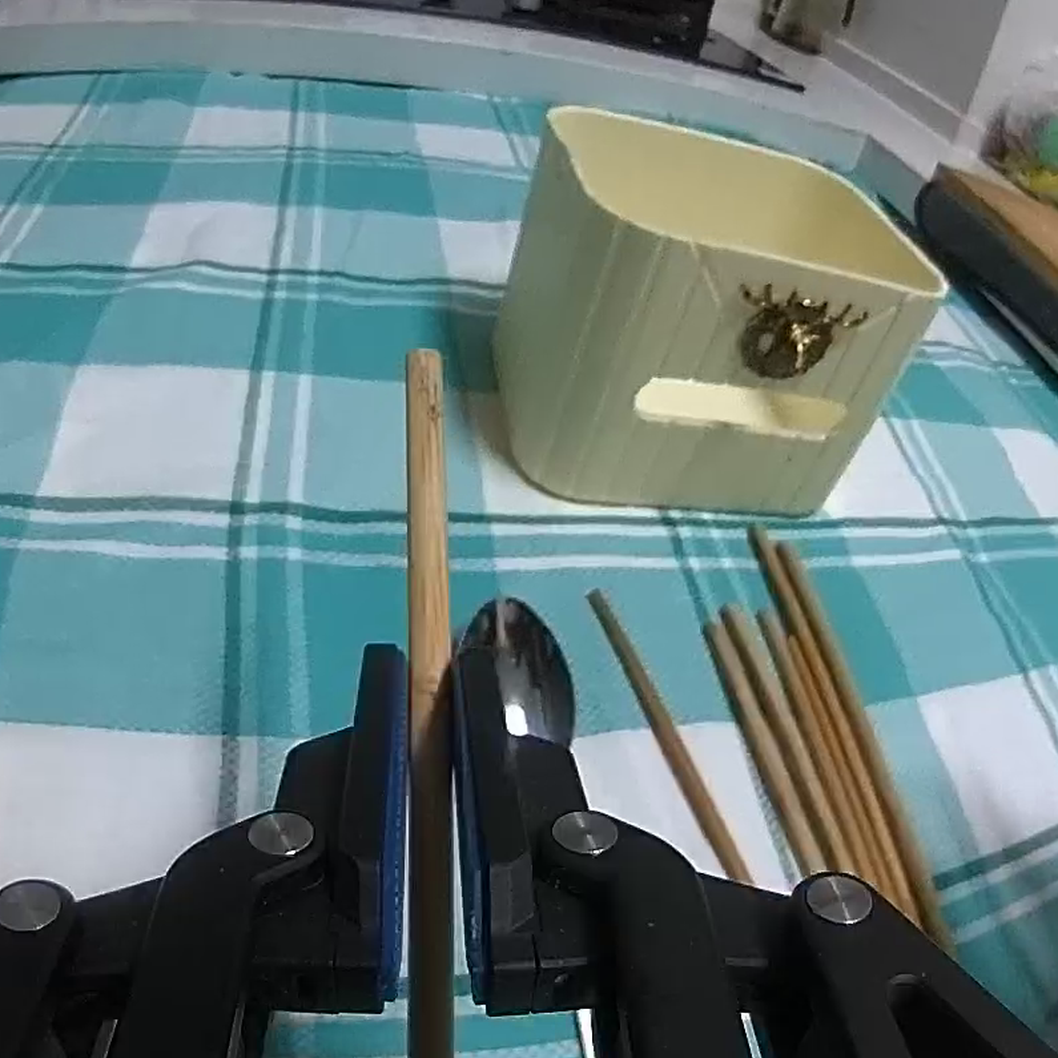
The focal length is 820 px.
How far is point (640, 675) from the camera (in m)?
0.27
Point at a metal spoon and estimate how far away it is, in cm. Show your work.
Position in the image: (534, 678)
Edges: (485, 605), (568, 744)
Apparent size = √((568 - 485)² + (744 - 605)²) = 162 px
True size ≈ 5.1 cm
Depth = focal length × true size / apparent size = 820 × 5.1 / 162 = 25.8 cm
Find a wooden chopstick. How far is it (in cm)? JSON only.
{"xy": [615, 636], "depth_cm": 27.8}
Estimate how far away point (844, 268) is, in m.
0.34
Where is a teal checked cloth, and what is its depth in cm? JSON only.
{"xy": [39, 534], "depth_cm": 27.3}
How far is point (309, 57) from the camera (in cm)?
63.8
